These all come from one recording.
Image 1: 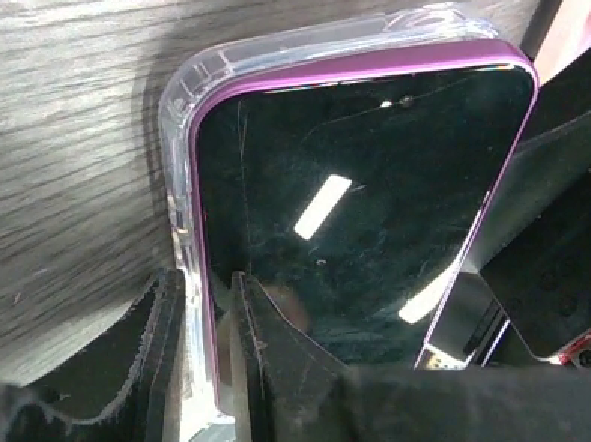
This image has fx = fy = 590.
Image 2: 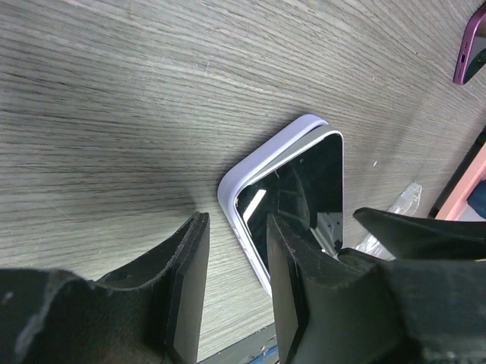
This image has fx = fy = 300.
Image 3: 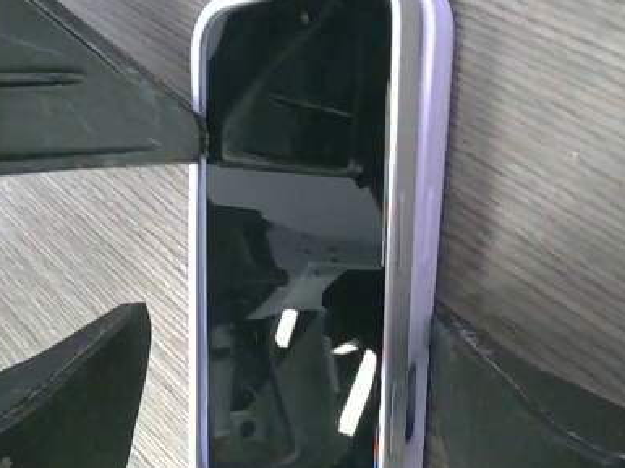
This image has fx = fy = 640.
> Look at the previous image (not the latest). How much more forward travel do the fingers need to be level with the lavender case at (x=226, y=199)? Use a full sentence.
Along the tool axis, the lavender case at (x=226, y=199) sits beyond the tool tip by 0.006 m.
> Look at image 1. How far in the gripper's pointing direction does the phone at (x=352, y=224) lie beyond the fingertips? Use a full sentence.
For the fingertips to be even with the phone at (x=352, y=224), the arm must advance 0.008 m.
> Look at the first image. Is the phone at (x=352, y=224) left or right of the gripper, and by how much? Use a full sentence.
The TCP must translate sideways to align with the phone at (x=352, y=224), by 0.036 m to the right.
